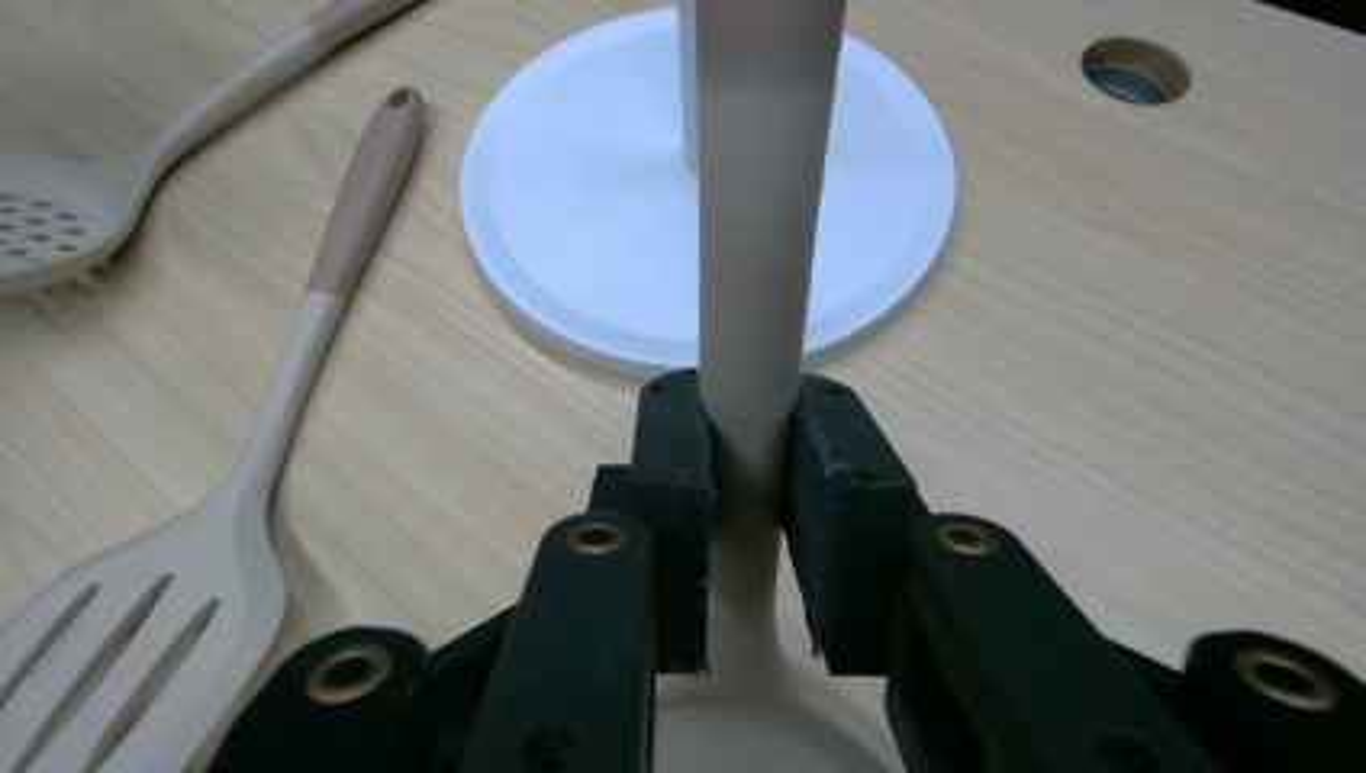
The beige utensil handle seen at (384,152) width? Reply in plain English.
Probably around 0.9 inches.

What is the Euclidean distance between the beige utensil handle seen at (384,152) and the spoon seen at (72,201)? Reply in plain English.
Roughly 5.4 inches.

